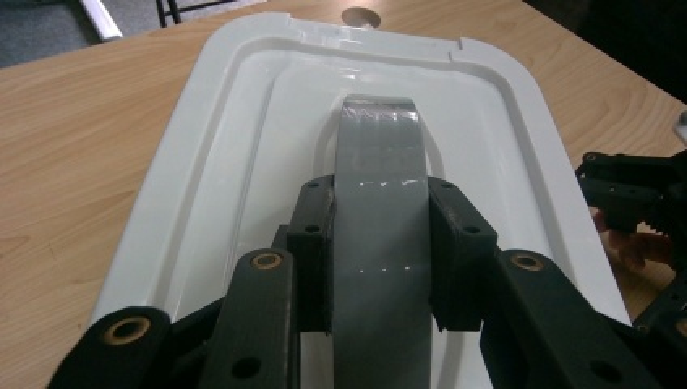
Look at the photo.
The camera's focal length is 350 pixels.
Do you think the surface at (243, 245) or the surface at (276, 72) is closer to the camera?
surface at (243, 245)
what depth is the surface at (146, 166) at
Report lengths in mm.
288
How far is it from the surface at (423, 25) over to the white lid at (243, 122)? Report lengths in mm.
376
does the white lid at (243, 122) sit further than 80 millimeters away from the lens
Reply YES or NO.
YES.
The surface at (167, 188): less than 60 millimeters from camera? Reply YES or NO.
NO.
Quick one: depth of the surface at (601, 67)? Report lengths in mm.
437
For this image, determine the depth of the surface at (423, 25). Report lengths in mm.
444
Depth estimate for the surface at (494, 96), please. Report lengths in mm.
183
